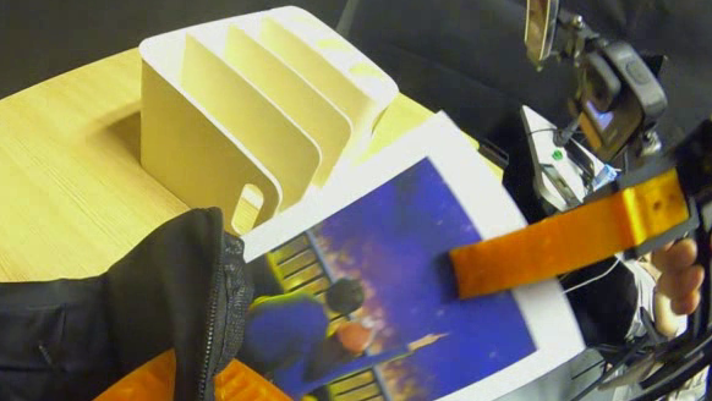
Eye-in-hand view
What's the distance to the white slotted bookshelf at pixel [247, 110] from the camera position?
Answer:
0.444m
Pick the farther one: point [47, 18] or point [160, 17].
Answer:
point [160, 17]
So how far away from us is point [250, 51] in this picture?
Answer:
0.488m
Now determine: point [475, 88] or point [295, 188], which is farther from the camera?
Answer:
point [475, 88]
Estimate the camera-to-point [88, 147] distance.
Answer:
0.443m
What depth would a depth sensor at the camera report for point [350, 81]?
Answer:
0.546m
